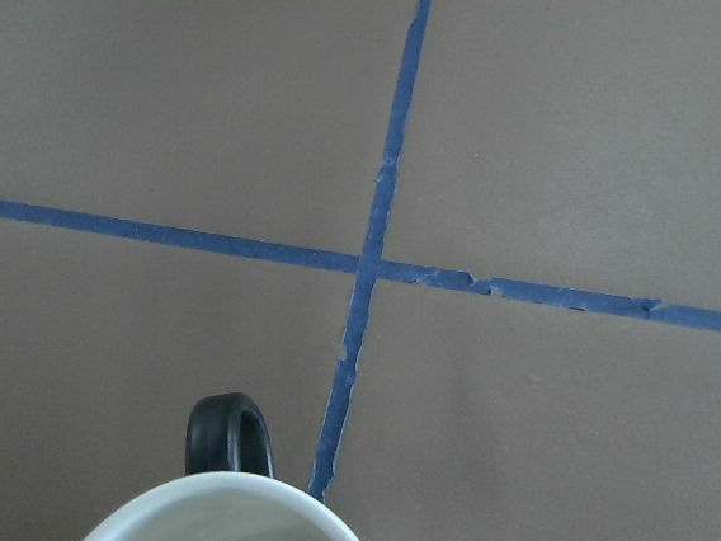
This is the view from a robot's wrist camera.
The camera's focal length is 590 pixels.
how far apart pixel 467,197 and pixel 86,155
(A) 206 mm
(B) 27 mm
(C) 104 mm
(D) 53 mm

(A) 206 mm

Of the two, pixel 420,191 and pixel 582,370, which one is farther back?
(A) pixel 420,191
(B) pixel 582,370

(A) pixel 420,191

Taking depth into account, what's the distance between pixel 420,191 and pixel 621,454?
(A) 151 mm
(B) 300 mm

(A) 151 mm

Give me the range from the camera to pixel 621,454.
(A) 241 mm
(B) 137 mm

(A) 241 mm

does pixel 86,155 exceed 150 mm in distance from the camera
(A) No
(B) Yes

(B) Yes

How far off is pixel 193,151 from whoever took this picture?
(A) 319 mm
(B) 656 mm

(A) 319 mm

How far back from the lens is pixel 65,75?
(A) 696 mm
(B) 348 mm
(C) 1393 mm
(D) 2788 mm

(B) 348 mm

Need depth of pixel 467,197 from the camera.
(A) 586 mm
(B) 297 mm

(B) 297 mm

